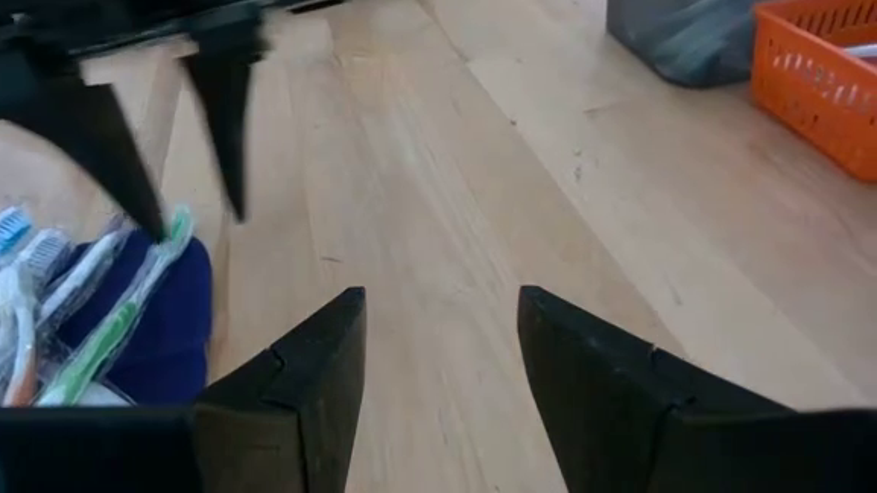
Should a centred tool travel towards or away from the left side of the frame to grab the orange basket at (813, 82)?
away from
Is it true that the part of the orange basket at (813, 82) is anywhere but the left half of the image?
yes
